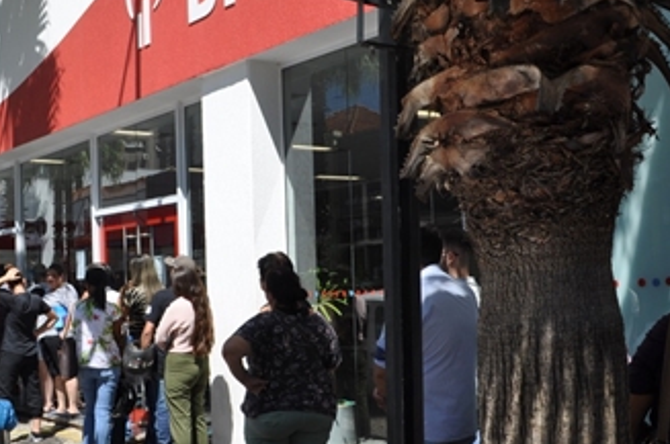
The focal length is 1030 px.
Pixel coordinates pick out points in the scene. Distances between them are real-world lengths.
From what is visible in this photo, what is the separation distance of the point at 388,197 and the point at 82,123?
7.85m

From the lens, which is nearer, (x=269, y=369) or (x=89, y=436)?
(x=269, y=369)

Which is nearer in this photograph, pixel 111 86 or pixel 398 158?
pixel 398 158

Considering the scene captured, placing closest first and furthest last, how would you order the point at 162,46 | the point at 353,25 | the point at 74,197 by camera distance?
the point at 353,25, the point at 162,46, the point at 74,197

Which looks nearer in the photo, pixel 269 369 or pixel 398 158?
pixel 398 158

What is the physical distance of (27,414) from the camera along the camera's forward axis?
1184cm

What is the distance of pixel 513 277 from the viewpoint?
112 inches

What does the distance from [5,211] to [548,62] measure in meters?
12.4

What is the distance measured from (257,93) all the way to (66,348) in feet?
13.0

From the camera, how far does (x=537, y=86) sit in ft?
8.58

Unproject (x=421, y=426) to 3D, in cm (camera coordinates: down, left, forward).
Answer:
(73, -31, 363)

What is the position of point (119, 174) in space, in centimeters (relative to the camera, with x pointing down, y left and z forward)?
(-49, 227, 1082)

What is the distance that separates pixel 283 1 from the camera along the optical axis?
25.8 ft

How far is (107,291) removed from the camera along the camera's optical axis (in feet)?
30.5

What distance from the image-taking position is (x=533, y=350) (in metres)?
2.76

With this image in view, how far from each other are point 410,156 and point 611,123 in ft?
1.82

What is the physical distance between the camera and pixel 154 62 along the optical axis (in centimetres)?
952

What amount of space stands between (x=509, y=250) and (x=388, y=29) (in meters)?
1.04

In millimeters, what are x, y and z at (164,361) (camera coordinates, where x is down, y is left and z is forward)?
(1063, 1297, 7779)

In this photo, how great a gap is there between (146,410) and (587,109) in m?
6.90

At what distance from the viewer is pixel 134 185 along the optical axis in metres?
10.5

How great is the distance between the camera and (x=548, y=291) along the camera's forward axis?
9.10 ft

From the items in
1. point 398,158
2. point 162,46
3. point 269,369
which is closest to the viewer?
point 398,158
